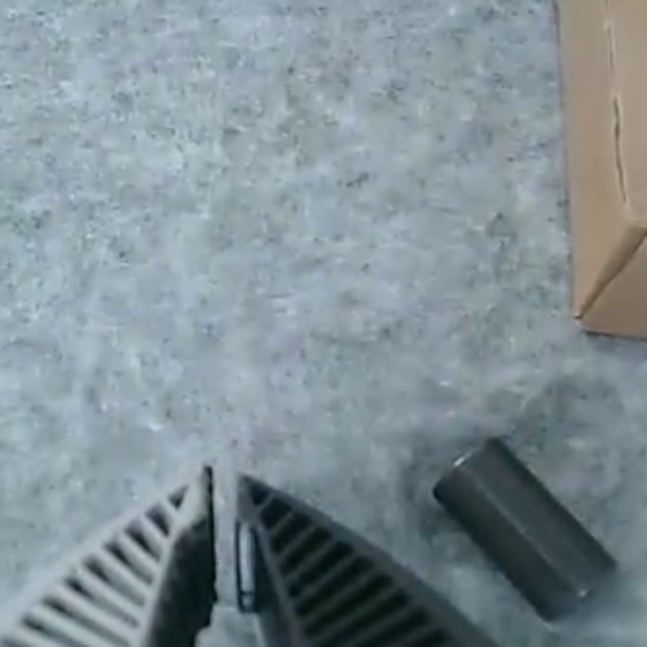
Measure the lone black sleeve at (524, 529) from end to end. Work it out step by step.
Real size ≈ 3.4 cm
Opposite edges: (460, 458), (588, 599)
Size in pixels = √((588 - 460)² + (599 - 458)²) = 190 px
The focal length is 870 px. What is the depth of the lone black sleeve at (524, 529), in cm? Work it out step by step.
Distance = focal length · real size / size in pixels = 870 · 3.4 / 190 = 15.6 cm
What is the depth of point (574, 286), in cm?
19.4
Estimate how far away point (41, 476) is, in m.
0.173
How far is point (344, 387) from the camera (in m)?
0.182
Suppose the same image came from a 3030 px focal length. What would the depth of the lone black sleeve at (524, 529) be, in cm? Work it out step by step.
Distance = focal length · real size / size in pixels = 3030 · 3.4 / 190 = 54.2 cm
